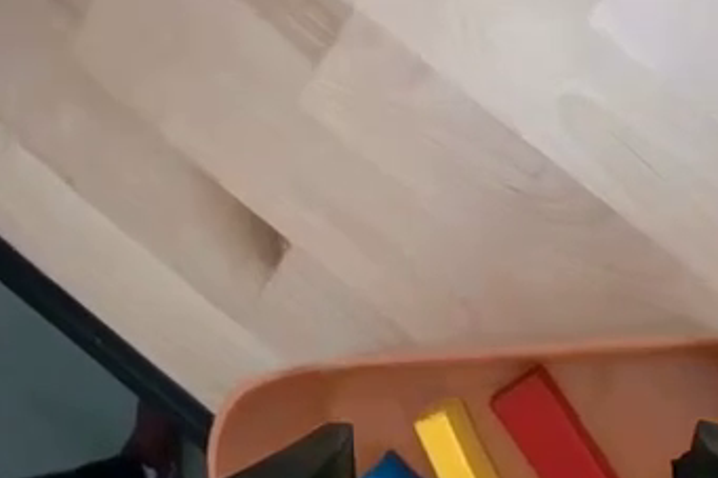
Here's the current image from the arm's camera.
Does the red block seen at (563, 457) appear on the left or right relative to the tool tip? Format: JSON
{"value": "right"}
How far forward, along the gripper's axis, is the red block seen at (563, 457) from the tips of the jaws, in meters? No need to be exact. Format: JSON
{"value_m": 0.14}
